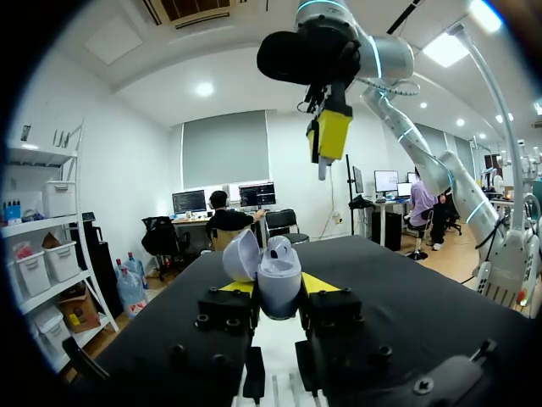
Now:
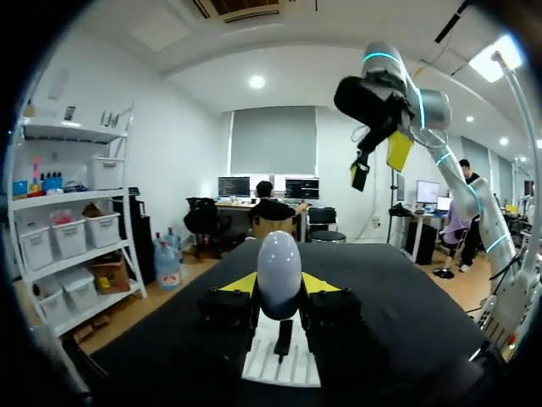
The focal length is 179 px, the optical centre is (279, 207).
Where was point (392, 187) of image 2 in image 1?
[349, 181]
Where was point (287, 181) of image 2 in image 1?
[241, 189]
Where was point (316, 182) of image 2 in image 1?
[271, 187]
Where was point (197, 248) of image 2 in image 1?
[161, 271]
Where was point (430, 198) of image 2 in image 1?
[390, 186]
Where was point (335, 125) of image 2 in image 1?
[285, 126]
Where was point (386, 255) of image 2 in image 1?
[358, 246]
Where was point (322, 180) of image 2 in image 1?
[276, 184]
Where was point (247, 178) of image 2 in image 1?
[201, 191]
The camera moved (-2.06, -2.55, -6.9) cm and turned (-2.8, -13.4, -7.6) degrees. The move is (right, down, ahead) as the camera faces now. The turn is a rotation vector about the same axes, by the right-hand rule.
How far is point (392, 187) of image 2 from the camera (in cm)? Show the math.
In image 1: (349, 181)
Lens distortion: too large to triangulate
Estimated depth ≈ 214.9 cm
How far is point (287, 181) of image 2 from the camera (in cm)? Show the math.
In image 1: (241, 189)
Lens distortion: small
Without the rotation = (241, 189) rotated by (2.8, 13.4, 7.6) degrees = (286, 178)
Shift in y = 178 - 181 = -3 px, too small to triangulate
Estimated depth ≈ 281.7 cm
